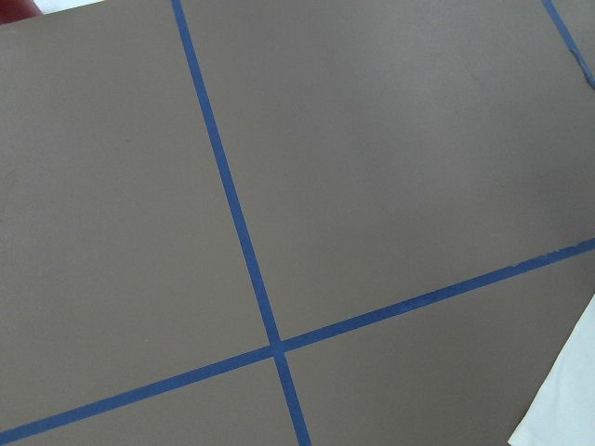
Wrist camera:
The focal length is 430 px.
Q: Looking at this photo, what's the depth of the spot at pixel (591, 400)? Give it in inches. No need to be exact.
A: about 15 inches
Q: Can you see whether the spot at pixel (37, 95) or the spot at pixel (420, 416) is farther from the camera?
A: the spot at pixel (37, 95)
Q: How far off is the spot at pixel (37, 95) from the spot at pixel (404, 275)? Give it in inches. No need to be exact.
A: about 16 inches
